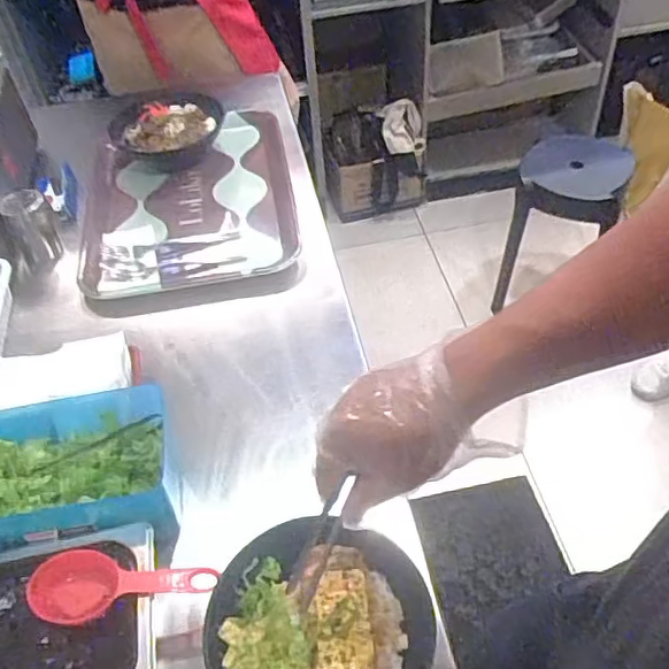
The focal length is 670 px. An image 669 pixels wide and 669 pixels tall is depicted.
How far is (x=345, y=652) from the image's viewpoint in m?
0.531

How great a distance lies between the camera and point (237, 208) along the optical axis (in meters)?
1.063

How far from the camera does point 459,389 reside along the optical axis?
0.451 m

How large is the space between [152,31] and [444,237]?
120.0cm

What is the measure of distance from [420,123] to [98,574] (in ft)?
6.607

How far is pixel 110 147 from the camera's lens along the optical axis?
1205 millimetres

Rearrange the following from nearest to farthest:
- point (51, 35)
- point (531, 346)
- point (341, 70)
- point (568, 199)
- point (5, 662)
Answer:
point (531, 346), point (5, 662), point (568, 199), point (51, 35), point (341, 70)

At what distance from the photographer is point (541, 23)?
2.205 meters

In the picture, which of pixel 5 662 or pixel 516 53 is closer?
pixel 5 662

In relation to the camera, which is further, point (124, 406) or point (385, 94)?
point (385, 94)

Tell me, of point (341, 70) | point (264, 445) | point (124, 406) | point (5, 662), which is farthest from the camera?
point (341, 70)

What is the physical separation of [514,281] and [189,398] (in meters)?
1.541

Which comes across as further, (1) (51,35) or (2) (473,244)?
(2) (473,244)

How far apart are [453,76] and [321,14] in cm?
51.6

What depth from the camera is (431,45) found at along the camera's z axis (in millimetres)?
2187

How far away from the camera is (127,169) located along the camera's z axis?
3.800ft

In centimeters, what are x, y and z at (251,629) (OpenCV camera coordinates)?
(-6.8, 24.1, 54.5)

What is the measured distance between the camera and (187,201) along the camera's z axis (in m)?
1.083

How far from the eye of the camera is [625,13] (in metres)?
2.070

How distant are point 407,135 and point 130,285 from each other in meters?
1.595

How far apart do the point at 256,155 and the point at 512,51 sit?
1.495 metres

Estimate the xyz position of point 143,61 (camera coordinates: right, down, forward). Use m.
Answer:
(-0.540, -0.770, 1.882)

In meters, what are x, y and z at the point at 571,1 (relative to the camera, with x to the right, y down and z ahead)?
(0.744, -1.043, 2.090)
